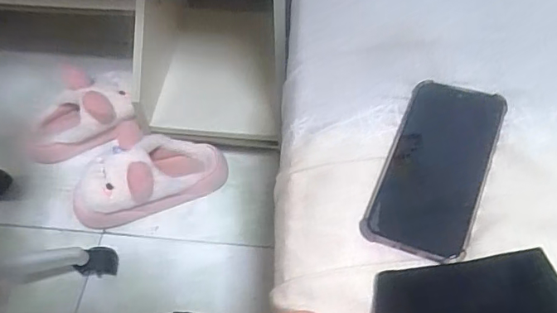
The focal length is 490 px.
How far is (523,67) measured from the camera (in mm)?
435

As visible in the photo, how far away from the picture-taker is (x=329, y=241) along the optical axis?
39.0 cm

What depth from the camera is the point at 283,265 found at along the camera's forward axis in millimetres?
399

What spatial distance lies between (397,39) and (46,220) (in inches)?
28.85

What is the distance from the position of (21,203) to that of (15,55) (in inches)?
16.76

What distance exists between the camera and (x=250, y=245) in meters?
0.85

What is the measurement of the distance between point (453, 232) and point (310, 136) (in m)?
0.15

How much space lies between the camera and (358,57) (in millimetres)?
469

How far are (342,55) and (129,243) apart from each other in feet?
1.90

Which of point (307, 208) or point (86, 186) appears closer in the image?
point (307, 208)

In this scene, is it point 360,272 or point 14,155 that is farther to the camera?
point 14,155

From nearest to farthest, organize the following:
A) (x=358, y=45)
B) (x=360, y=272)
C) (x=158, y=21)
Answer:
1. (x=360, y=272)
2. (x=358, y=45)
3. (x=158, y=21)

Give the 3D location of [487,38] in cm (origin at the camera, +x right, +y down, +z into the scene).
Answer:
(19.5, -11.0, 45.4)

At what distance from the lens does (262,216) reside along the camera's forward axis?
34.87 inches

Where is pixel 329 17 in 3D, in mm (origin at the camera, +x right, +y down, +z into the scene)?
(53, -146, 512)

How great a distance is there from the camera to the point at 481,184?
0.38m

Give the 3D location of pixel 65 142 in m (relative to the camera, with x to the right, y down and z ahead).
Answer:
(-0.418, -0.027, 0.958)

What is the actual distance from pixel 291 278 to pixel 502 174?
188 millimetres

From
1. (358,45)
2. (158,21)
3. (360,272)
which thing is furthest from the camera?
(158,21)

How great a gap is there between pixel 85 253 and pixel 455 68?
0.62 metres

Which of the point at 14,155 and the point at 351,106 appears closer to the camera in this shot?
the point at 351,106

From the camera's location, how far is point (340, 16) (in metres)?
0.51

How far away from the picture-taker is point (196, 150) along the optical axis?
92.7 cm
